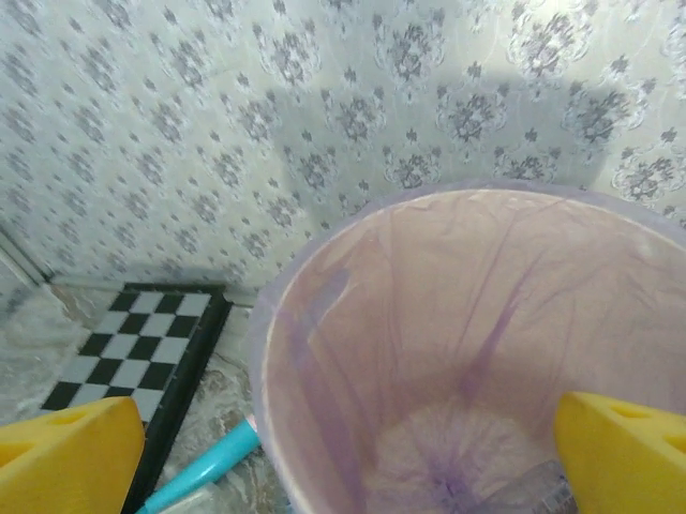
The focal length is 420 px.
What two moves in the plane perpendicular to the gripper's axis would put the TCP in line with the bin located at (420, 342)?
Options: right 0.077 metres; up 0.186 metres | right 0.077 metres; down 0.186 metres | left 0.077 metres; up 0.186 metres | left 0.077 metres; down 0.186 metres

right 0.077 metres; down 0.186 metres

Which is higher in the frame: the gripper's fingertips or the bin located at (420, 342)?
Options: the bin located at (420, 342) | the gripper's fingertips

the bin located at (420, 342)

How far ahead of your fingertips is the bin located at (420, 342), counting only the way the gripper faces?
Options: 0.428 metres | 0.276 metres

0.276 metres

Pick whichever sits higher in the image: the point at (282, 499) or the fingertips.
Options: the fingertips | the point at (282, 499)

the fingertips

